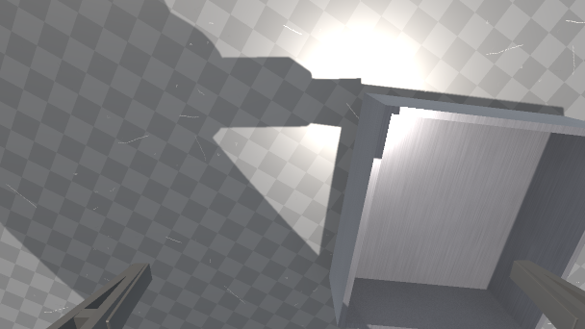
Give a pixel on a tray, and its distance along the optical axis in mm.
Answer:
(459, 215), 226 mm

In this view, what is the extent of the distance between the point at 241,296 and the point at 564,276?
0.220m

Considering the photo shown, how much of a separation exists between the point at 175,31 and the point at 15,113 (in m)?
0.120

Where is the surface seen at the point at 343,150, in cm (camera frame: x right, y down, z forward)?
(3.4, -0.9, 21.2)

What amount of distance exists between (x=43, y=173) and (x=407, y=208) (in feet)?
0.840

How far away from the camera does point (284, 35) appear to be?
187 mm

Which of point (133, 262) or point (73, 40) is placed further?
point (133, 262)

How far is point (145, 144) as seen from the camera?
21.0cm

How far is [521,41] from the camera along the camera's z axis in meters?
0.189

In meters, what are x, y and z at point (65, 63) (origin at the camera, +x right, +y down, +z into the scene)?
(-0.139, -0.062, 0.192)

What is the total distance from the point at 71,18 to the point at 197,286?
20.2 cm

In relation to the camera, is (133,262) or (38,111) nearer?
(38,111)

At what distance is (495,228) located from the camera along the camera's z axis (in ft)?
0.755

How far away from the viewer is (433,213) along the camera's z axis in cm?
22.5

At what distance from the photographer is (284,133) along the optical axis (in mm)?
207

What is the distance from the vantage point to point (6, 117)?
203 mm

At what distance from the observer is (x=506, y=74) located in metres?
0.195
